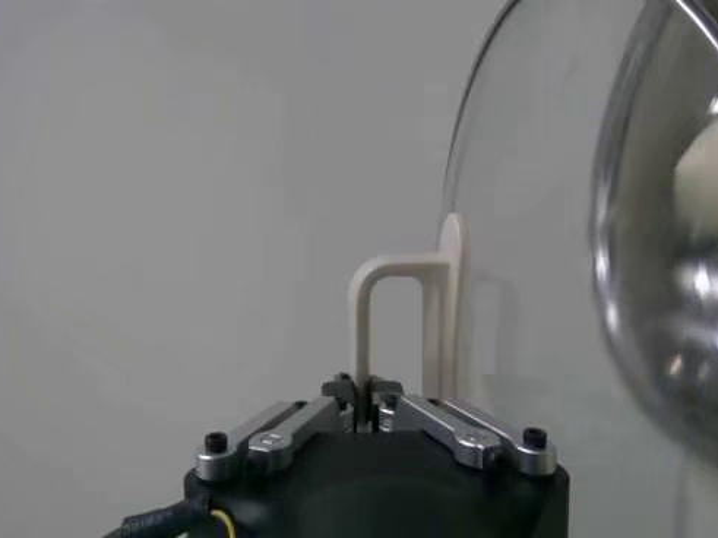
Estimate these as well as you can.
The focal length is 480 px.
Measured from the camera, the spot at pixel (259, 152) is 534 mm away.
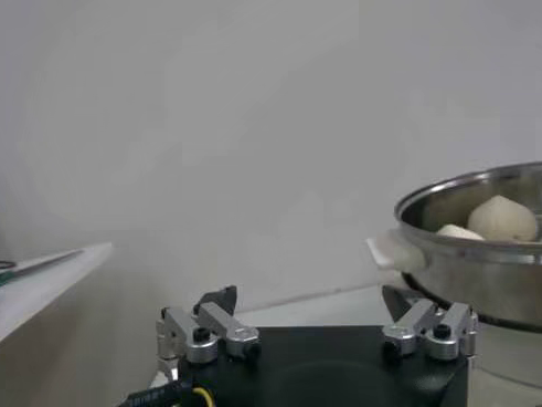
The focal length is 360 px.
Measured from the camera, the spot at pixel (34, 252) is 743 mm away.
